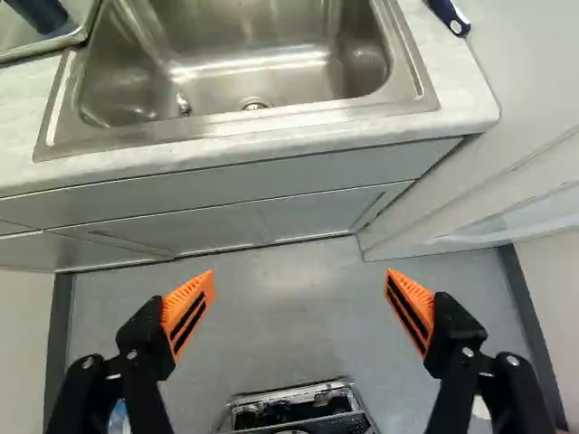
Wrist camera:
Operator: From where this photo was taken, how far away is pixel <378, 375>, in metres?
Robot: around 0.987 m
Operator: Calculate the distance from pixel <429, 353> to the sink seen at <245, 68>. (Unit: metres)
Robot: around 0.737 m
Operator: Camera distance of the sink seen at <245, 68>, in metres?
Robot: around 0.603 m
